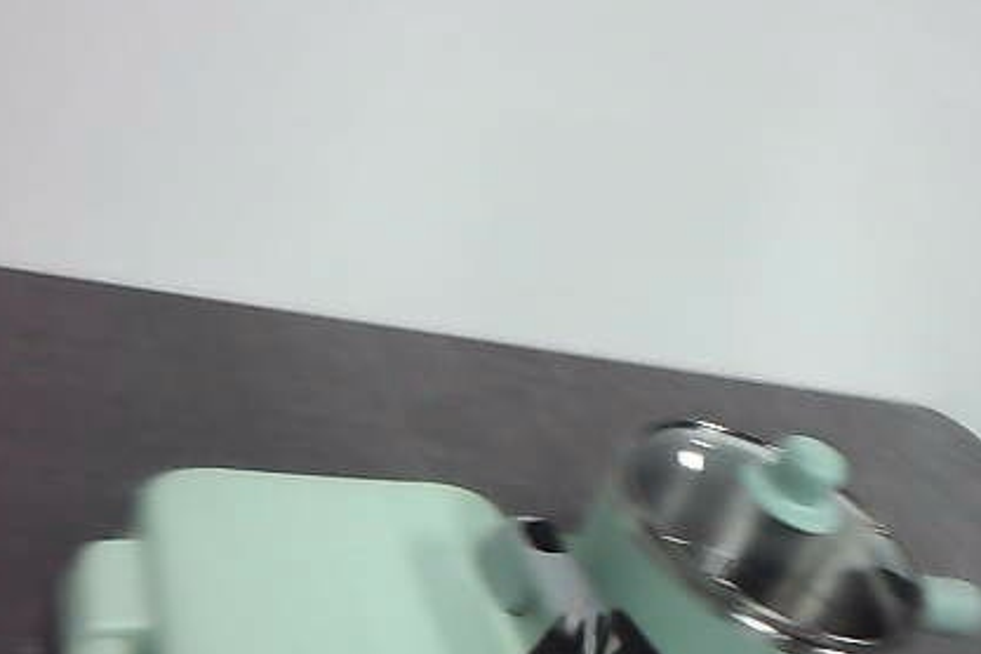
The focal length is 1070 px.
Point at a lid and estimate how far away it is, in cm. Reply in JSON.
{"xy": [749, 518], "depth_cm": 47.6}
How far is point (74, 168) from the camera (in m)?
0.668
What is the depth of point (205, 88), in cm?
67.1
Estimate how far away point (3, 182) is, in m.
0.656
